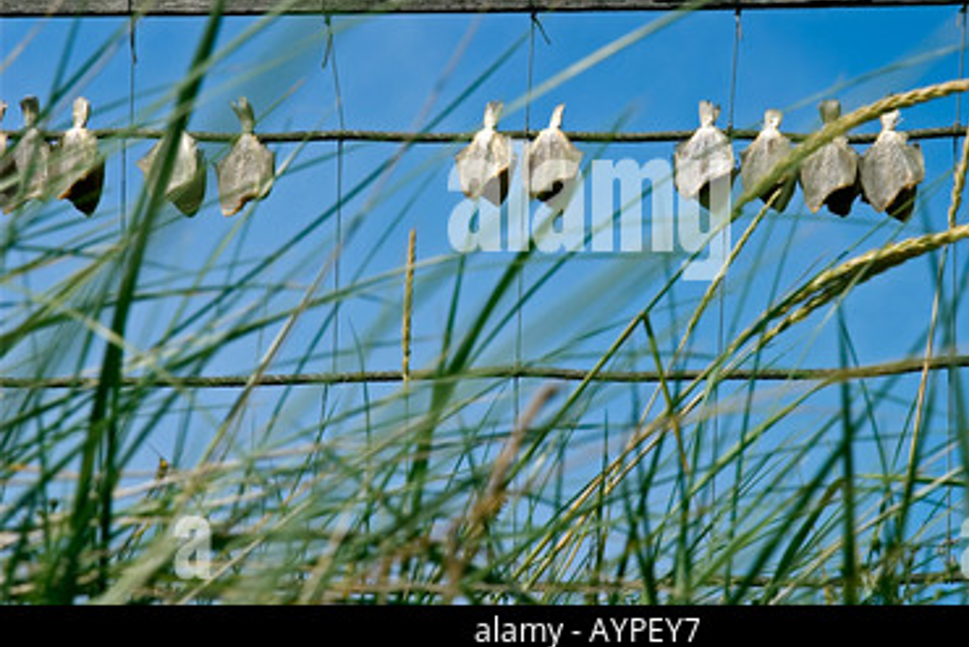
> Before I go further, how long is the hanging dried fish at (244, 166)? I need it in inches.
Probably 7.9 inches.
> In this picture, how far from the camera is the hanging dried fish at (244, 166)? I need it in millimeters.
That's 3856 millimeters.
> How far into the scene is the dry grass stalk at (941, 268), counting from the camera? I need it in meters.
About 1.799 meters.
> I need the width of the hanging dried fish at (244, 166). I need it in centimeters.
Close to 9.8 centimeters.
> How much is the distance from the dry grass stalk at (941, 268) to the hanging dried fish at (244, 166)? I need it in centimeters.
approx 225.6 centimeters
